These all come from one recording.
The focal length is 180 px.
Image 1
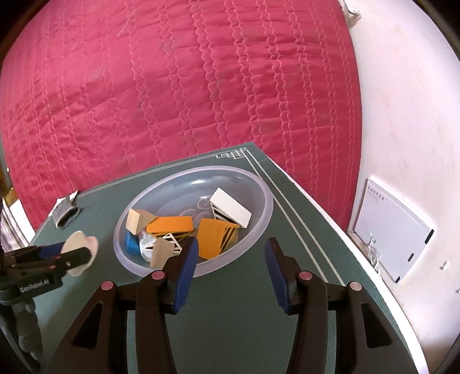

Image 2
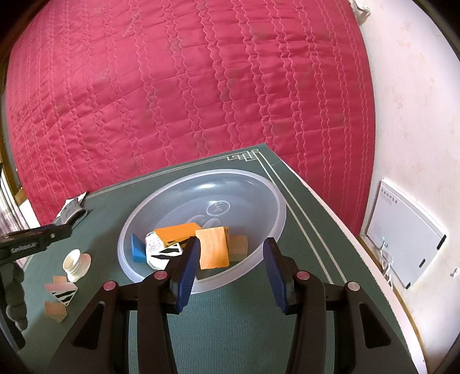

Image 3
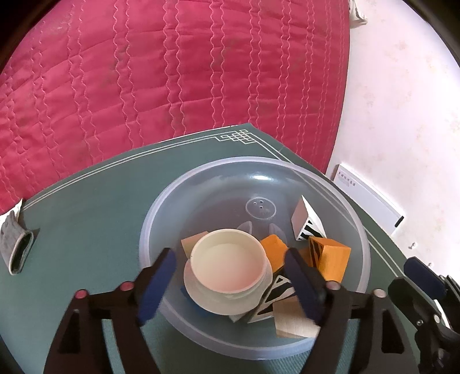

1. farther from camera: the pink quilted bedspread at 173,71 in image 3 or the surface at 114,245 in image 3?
The pink quilted bedspread at 173,71 in image 3
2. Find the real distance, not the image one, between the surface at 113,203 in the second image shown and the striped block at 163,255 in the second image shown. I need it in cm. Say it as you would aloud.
Thirty-one centimetres
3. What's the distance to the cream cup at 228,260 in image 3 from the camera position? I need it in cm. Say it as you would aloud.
Eleven centimetres
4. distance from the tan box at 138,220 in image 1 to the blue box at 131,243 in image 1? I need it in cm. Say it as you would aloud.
Three centimetres
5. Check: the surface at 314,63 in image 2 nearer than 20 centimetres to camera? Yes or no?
No
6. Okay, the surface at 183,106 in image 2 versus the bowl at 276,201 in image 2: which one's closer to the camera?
The bowl at 276,201 in image 2
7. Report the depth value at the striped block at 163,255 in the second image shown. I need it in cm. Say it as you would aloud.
Seventeen centimetres
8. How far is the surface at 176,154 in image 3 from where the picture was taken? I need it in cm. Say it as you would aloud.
Thirty-one centimetres
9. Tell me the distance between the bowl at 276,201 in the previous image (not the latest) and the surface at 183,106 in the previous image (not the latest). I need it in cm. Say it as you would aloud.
Thirty-eight centimetres
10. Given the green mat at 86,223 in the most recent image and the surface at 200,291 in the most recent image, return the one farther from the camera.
The green mat at 86,223 in the most recent image
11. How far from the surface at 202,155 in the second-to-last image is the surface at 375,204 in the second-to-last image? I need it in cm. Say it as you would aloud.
Seventy-eight centimetres
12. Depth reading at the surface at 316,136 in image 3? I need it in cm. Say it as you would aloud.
Fifty-eight centimetres
